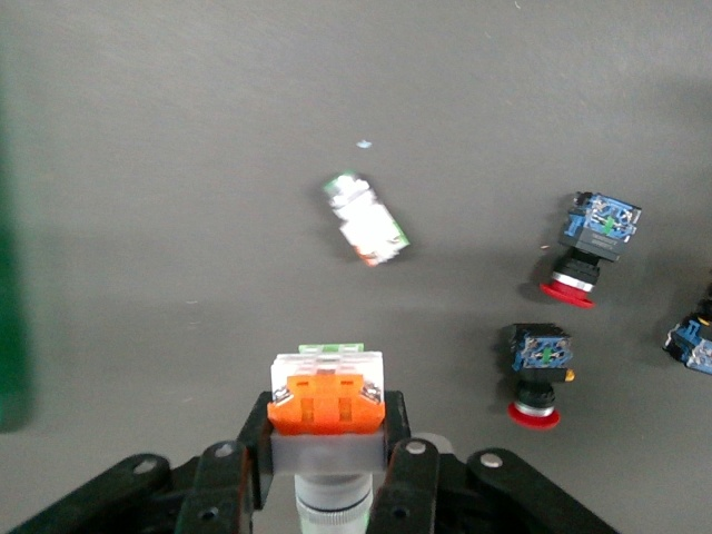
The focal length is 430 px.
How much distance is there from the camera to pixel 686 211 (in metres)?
0.315

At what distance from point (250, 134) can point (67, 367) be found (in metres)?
0.241

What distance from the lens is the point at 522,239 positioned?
320mm

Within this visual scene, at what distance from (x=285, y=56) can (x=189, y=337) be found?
220 mm

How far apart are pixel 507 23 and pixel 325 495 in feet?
0.961

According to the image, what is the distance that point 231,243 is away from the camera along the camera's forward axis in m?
0.319

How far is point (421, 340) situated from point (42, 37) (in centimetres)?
33.5

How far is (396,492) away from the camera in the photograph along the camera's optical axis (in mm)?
92

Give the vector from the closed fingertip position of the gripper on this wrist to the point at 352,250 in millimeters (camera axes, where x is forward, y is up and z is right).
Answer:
(157, 78, 5)

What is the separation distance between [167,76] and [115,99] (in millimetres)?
40

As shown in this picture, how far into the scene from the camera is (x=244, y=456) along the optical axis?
11.6 cm

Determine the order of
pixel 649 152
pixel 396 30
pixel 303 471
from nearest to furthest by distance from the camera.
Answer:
pixel 303 471 → pixel 396 30 → pixel 649 152

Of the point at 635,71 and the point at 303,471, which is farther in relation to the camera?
the point at 635,71

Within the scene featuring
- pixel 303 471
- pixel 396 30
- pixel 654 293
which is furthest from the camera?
pixel 654 293

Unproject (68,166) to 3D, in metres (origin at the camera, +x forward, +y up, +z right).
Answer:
(0.302, 0.075, -0.206)

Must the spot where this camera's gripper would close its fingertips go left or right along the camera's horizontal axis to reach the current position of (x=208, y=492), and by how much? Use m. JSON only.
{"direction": "left", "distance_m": 0.023}

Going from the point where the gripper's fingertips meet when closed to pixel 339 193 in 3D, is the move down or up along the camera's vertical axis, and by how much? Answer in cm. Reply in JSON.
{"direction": "up", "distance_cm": 11.4}

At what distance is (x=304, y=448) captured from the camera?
0.137 metres

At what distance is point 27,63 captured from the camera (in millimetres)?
283

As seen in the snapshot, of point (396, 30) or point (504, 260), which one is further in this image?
point (504, 260)

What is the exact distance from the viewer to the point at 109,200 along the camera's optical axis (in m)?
0.309

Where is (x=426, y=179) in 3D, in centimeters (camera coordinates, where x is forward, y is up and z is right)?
(30.7, 6.6, 4.8)

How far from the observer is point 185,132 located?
11.67 inches

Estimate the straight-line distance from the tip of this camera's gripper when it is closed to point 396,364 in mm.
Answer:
188

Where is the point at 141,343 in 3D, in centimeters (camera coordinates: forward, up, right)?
(34.1, -5.7, -17.3)

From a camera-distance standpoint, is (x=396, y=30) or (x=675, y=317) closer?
(x=396, y=30)

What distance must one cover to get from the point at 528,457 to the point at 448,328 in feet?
0.477
